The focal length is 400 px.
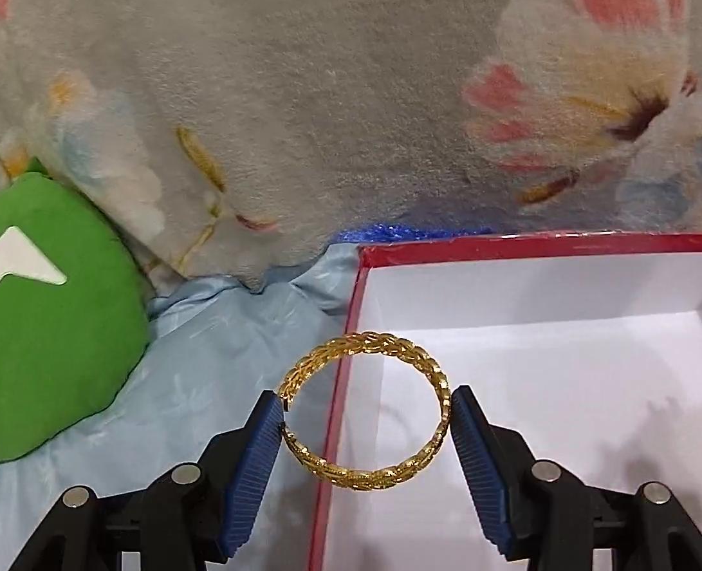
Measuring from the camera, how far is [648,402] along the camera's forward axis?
0.222 metres

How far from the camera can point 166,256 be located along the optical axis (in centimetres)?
39.6

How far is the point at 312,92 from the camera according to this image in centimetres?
26.1

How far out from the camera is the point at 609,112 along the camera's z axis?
22.6 centimetres

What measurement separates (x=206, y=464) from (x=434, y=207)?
0.294 metres

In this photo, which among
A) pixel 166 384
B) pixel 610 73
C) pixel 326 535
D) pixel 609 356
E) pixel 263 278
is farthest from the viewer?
pixel 263 278

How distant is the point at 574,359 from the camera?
0.868 feet

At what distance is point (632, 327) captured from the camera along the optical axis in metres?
0.267

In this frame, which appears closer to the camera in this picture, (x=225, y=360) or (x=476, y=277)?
(x=476, y=277)

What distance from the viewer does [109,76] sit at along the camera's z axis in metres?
0.246

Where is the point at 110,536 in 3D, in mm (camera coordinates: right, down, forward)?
(-52, 53, 60)

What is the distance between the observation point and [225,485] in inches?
2.91

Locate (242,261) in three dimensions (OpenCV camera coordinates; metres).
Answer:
(-0.113, -0.025, 0.400)

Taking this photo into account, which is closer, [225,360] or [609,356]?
[609,356]

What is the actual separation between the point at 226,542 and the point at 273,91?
0.278 m

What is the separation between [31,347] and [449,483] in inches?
14.98

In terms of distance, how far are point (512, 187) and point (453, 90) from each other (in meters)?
0.099
